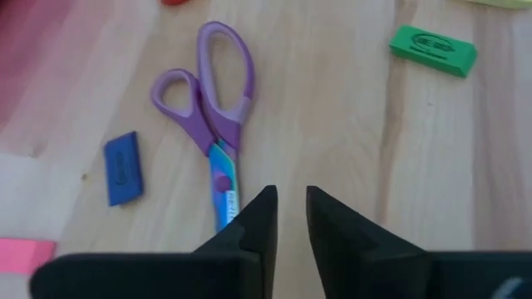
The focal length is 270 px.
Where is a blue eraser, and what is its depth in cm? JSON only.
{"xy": [120, 149], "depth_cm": 17.9}
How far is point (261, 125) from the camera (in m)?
0.17
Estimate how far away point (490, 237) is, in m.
0.13
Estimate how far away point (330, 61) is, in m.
0.18
